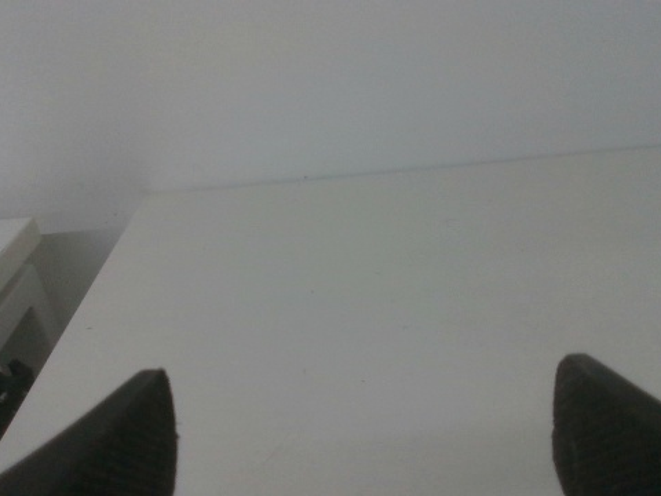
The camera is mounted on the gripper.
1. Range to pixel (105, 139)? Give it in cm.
The camera is 62.2 centimetres from pixel (105, 139).
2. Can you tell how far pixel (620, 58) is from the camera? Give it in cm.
I'd estimate 56.8 centimetres.
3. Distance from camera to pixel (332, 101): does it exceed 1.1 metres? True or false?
false
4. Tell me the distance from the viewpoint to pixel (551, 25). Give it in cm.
Somewhere near 55.5 centimetres.
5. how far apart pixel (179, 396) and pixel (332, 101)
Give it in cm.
About 33.0 centimetres.
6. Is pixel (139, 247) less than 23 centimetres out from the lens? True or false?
false
